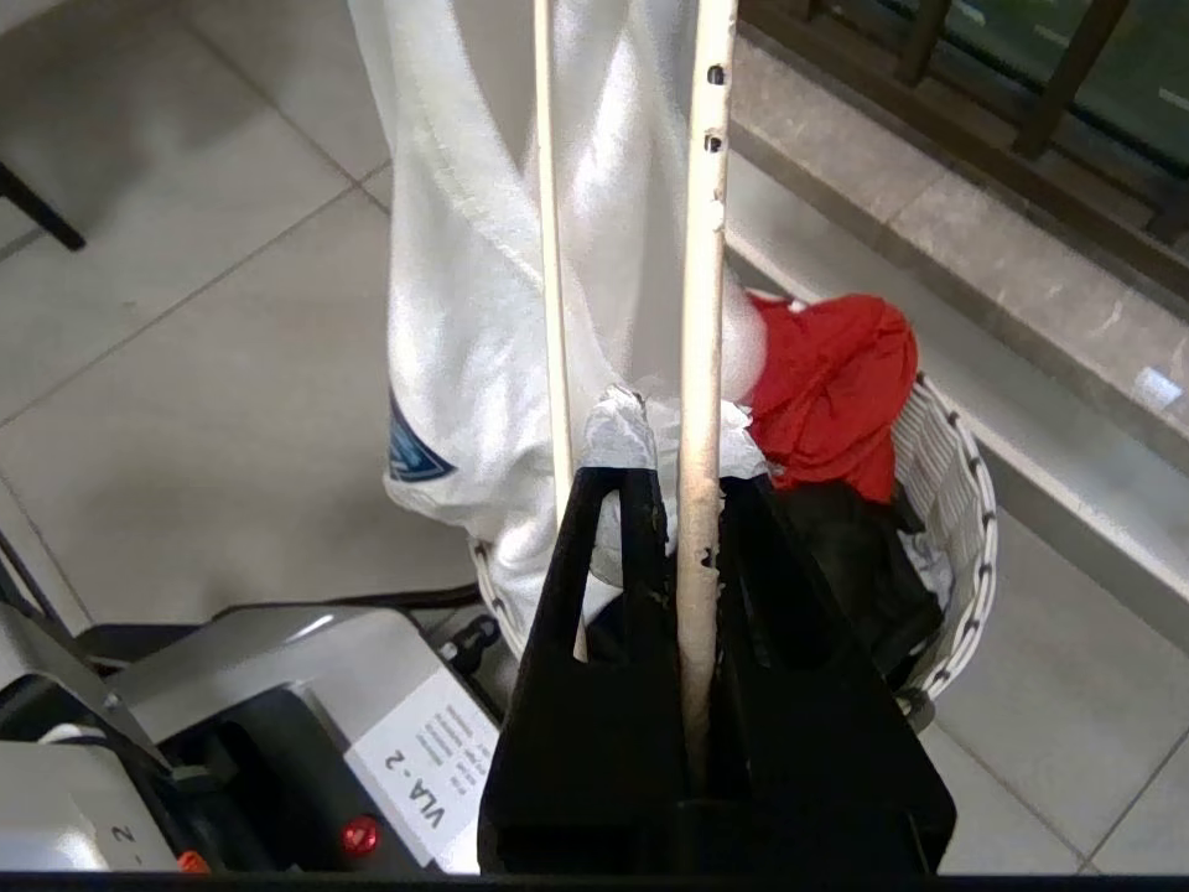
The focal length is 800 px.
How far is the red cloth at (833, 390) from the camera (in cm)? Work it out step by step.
Physical size ≈ 13.1 cm
Endpoints: (831, 478), (836, 300)
Size in the image = √((836 − 831)² + (478 − 300)²) = 178 px
Depth = focal length × physical size ÷ size in the image = 800 × 13.1 ÷ 178 = 58.9 cm
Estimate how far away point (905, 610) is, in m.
0.55
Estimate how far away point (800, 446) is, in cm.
56.6
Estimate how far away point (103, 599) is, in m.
1.02
